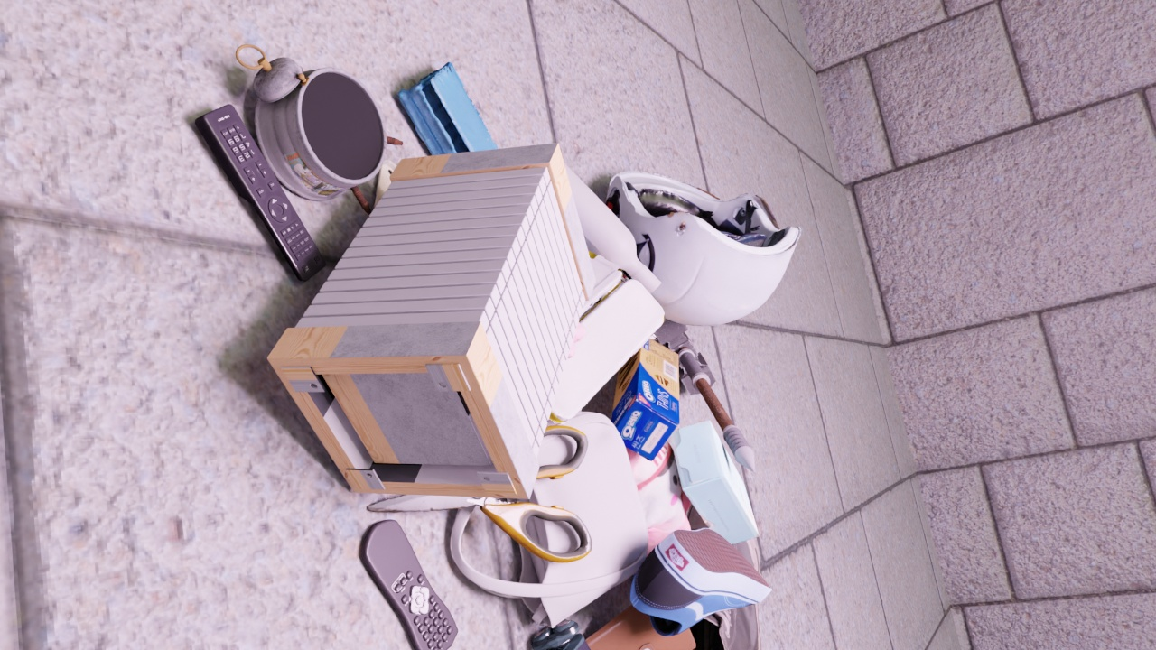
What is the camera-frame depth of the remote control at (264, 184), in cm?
61.7
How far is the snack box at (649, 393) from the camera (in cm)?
94.7
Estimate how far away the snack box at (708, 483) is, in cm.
96.3
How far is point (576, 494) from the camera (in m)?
0.74
